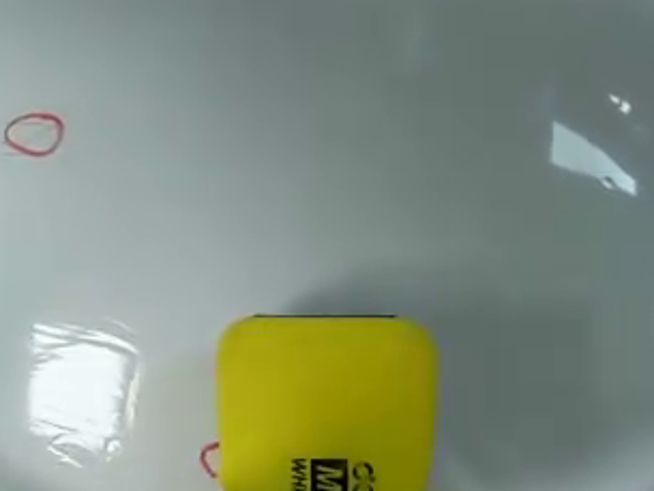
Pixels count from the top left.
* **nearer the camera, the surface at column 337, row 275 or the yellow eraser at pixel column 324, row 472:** The yellow eraser at pixel column 324, row 472.
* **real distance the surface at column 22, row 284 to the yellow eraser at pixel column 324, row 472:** 128 mm.
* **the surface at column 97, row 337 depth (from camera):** 136 mm.
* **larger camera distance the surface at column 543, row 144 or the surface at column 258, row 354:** The surface at column 543, row 144.
